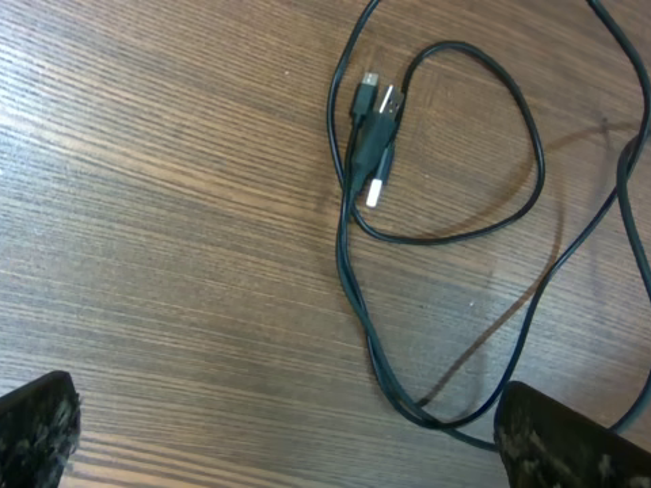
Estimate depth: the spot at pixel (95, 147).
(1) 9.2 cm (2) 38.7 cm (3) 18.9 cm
3
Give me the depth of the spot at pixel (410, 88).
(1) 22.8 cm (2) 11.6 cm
1
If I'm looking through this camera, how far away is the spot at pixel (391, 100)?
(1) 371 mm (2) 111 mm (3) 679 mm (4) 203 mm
4
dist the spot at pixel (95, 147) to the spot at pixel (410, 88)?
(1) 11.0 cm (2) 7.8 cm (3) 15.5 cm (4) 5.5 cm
3
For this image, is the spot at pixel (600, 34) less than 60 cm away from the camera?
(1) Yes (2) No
1
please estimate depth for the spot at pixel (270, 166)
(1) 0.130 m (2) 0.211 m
2
